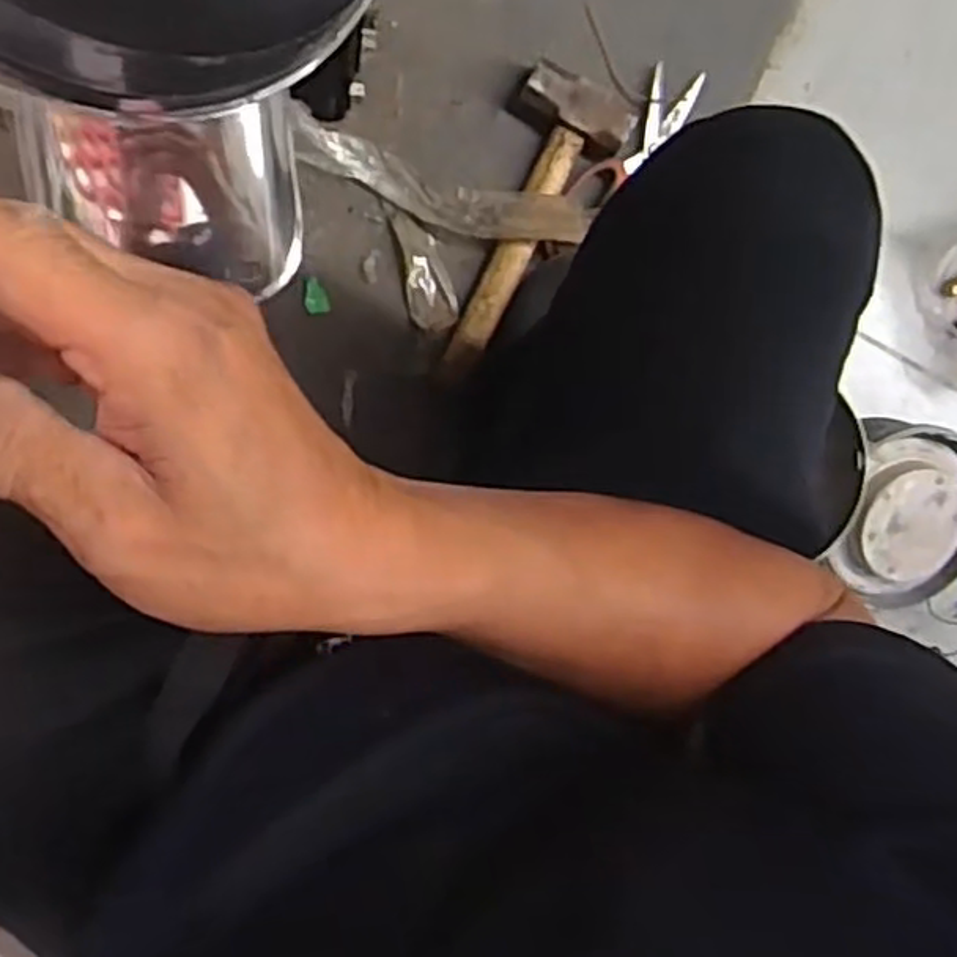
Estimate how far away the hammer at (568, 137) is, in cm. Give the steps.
Opposite edges: (625, 96), (440, 365)
Actual size across the line of sight ≈ 28.8 cm
Size in the image = sqrt((625 - 440)^2 + (365 - 96)^2) = 326 px
Focal length ≈ 980 px
Depth = focal length * actual size / size in the image = 980 * 28.8 / 326 = 86.6 cm
